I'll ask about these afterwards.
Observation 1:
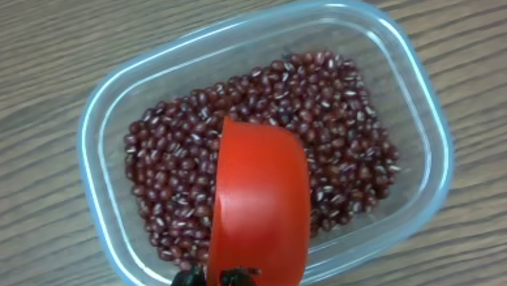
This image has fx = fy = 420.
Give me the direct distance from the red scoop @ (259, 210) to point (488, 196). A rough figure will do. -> Approximately 19 centimeters.
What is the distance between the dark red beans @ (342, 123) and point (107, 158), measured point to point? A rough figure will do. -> Approximately 12 centimeters.
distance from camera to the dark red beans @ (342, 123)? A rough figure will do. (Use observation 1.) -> Approximately 22 centimeters.
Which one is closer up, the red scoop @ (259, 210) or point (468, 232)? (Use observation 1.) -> The red scoop @ (259, 210).
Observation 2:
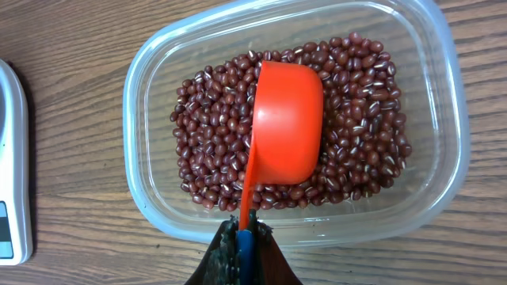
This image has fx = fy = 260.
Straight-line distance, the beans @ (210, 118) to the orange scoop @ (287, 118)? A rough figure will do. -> Approximately 6 centimeters.
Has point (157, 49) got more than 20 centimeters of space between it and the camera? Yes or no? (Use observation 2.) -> No.
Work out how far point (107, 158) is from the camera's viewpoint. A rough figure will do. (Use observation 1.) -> Approximately 20 centimeters.
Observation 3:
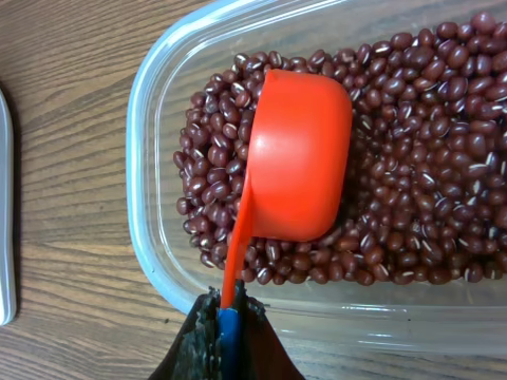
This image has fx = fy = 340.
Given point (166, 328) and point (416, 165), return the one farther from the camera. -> Point (166, 328).
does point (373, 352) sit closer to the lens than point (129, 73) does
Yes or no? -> Yes.
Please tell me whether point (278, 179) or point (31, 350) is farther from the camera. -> Point (31, 350).
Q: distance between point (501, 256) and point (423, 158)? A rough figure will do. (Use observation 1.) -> Approximately 10 centimeters.
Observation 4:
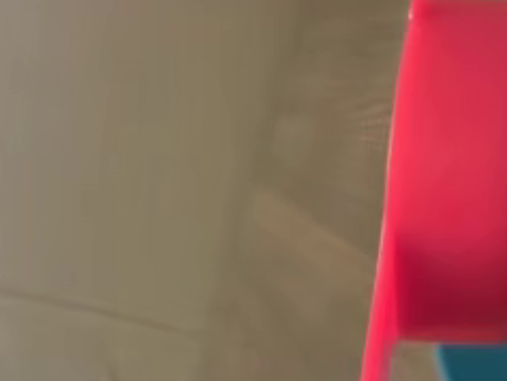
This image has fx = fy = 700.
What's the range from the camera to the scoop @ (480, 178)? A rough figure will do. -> Approximately 10 centimeters.
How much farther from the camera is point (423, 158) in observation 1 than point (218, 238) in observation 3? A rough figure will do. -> 7 centimeters.
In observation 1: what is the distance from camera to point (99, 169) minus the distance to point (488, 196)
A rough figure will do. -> Approximately -7 centimeters.
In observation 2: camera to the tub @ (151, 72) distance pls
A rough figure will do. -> Approximately 15 centimeters.
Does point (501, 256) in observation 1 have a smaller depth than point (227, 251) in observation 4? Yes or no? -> Yes.
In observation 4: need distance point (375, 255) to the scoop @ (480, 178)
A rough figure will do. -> Approximately 44 centimeters.
